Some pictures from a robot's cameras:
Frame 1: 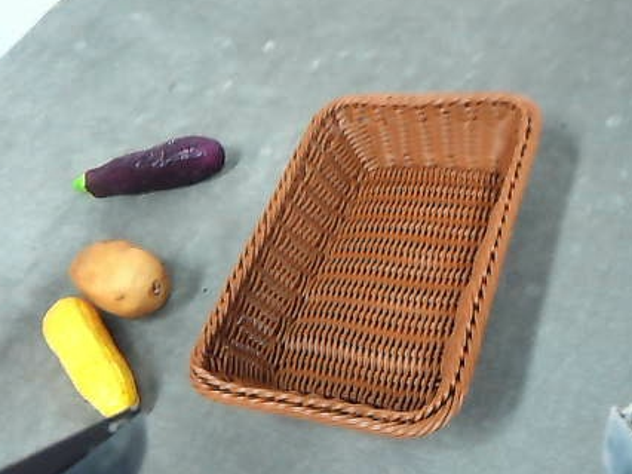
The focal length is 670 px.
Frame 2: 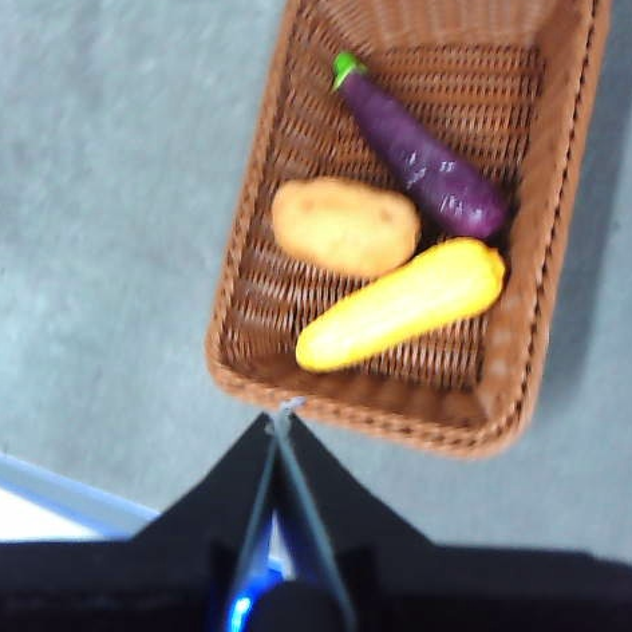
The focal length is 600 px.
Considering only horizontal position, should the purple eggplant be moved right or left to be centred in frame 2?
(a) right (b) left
(b)
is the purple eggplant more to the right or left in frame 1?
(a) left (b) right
(a)
